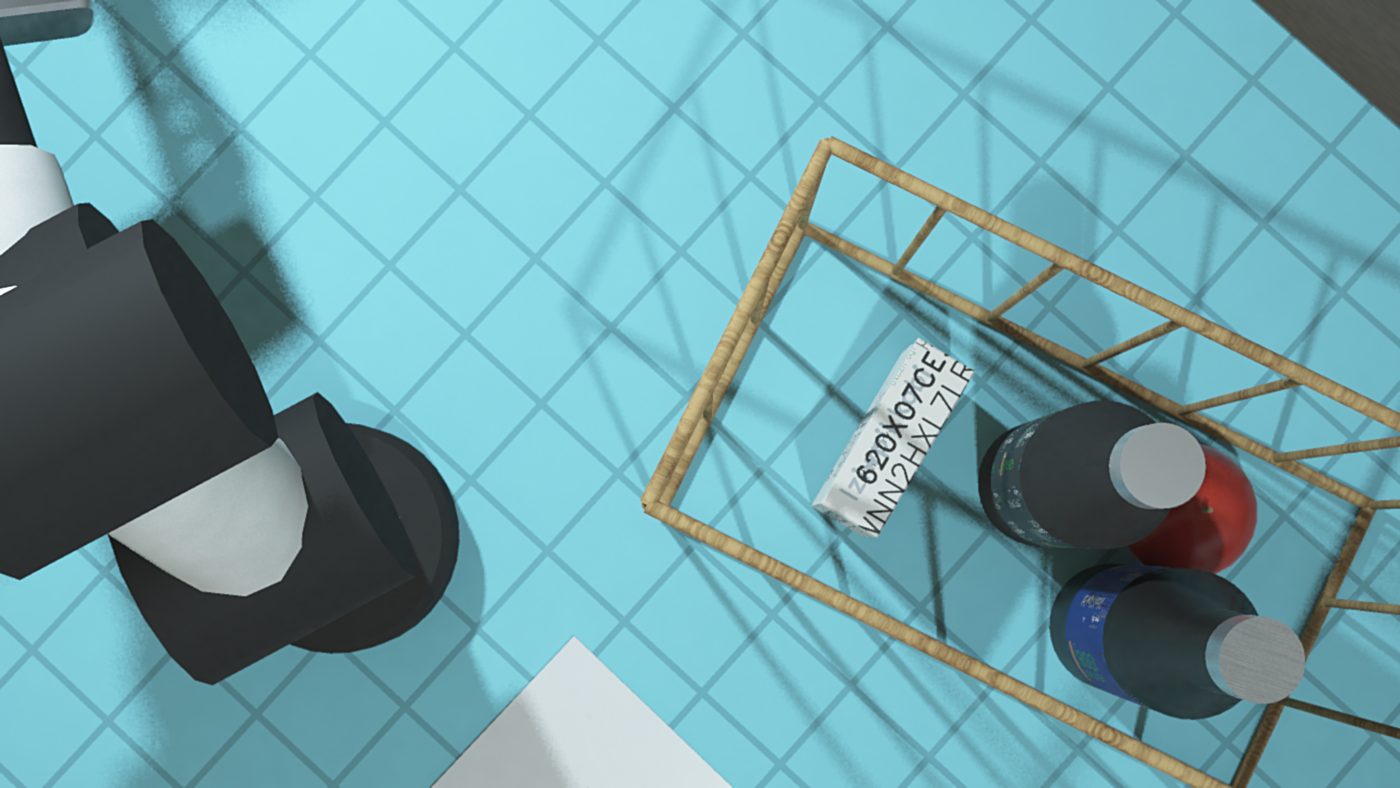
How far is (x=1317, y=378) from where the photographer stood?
67.3cm

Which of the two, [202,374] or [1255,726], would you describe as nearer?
[202,374]

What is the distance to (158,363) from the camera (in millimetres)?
523

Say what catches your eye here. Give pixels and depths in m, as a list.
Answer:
- box (893,439): 0.791 m

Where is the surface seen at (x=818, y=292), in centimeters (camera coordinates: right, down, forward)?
(5.7, -4.9, 86.8)

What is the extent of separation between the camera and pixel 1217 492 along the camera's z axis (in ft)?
2.636

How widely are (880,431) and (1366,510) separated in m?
0.248

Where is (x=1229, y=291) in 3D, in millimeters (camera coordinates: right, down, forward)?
(256, -50, 868)

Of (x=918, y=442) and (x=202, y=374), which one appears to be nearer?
(x=202, y=374)

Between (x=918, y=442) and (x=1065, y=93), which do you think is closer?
(x=918, y=442)

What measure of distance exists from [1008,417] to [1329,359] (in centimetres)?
15.8

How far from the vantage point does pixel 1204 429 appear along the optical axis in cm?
85.7

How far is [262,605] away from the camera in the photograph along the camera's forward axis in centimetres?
66.1

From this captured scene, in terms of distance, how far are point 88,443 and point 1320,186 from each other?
603 millimetres

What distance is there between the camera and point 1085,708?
2.797ft

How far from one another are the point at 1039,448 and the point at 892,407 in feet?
0.294

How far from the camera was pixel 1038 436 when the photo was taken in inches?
28.64

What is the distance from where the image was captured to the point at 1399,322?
86.7cm
